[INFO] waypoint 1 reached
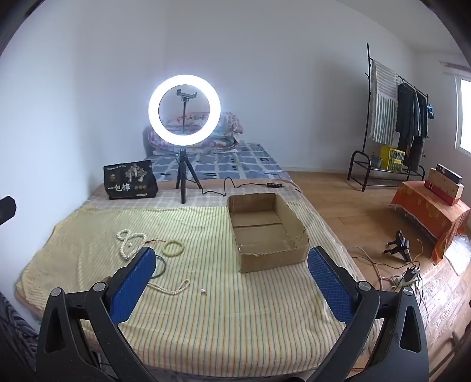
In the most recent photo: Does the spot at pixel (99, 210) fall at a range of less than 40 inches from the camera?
yes
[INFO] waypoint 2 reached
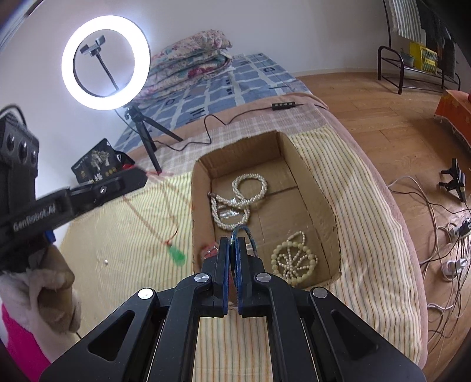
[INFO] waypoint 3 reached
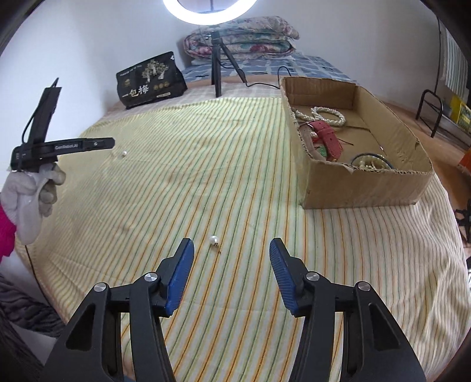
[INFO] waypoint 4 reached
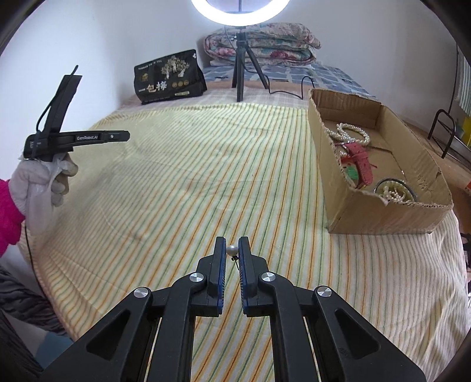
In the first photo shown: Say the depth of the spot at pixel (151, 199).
26.7 inches
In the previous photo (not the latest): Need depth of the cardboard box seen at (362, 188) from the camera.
5.2 inches
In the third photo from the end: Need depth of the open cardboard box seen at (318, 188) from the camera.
8.4 inches
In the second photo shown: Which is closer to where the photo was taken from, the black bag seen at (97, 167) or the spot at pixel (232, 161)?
the spot at pixel (232, 161)
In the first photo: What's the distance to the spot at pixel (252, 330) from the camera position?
9.9 inches
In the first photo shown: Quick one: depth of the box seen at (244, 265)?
14.2 inches
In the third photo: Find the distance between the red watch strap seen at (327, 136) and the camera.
5.9 inches
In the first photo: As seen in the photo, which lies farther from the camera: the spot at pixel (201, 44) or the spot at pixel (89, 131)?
the spot at pixel (201, 44)
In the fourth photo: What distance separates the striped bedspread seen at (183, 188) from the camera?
8.5 inches
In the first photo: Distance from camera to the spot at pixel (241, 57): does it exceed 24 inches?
yes
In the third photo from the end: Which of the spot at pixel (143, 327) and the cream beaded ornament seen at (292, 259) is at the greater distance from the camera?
the cream beaded ornament seen at (292, 259)
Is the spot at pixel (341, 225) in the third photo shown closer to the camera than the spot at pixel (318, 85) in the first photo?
yes
